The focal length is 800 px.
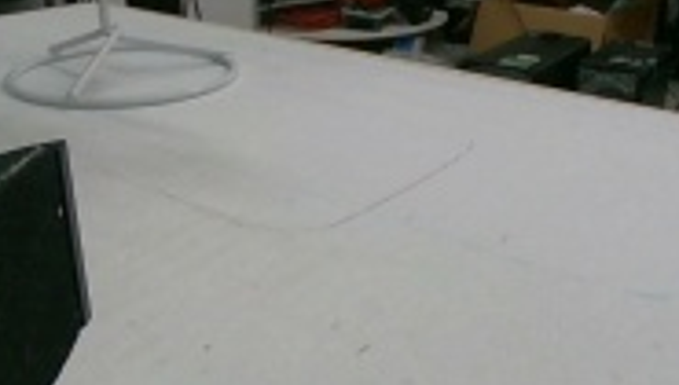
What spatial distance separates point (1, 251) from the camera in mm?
77

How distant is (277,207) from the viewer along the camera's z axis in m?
0.321

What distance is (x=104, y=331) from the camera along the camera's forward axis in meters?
0.240

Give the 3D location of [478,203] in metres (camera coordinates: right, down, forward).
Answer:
(0.057, 0.004, 0.322)

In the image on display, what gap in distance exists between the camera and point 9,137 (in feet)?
1.304

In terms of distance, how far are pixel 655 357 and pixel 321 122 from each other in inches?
9.10

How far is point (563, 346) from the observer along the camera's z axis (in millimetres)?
231

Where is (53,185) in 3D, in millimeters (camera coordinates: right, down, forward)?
(-31, -1, 89)

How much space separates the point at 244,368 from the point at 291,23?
297.4 cm

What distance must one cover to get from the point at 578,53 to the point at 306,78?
4.666 ft

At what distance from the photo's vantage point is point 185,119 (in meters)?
0.422

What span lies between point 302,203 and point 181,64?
0.781 feet

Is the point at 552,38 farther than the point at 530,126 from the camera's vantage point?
Yes

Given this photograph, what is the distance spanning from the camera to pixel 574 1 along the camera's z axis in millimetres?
2758

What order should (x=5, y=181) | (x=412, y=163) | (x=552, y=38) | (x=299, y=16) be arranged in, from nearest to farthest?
(x=5, y=181), (x=412, y=163), (x=552, y=38), (x=299, y=16)

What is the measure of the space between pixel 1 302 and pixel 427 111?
370 millimetres

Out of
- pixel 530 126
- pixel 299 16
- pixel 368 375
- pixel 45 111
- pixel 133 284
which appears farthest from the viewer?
pixel 299 16

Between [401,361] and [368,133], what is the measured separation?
191 millimetres

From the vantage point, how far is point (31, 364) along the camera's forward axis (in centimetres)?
8.2

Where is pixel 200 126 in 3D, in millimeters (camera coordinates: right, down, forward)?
(-71, -34, 409)

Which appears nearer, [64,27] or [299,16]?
[64,27]

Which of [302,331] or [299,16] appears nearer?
[302,331]

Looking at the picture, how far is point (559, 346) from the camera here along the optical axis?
0.231 m
